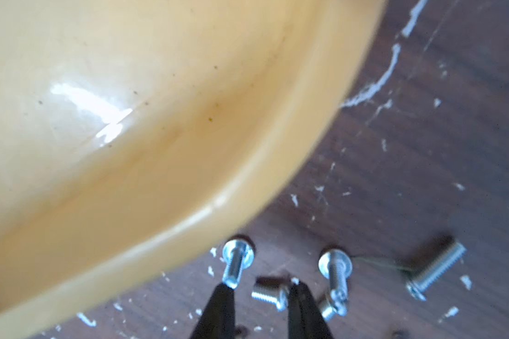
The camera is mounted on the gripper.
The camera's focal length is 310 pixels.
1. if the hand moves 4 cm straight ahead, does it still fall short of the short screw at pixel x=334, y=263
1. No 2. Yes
1. No
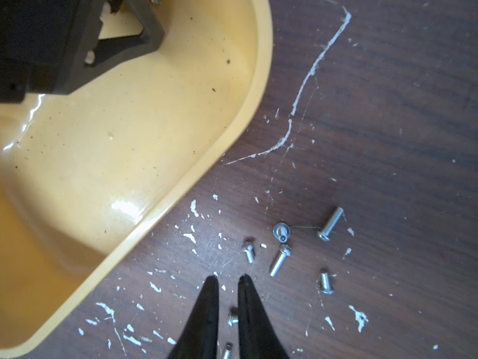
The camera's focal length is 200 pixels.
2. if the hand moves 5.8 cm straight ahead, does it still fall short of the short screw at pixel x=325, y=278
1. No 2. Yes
1. No
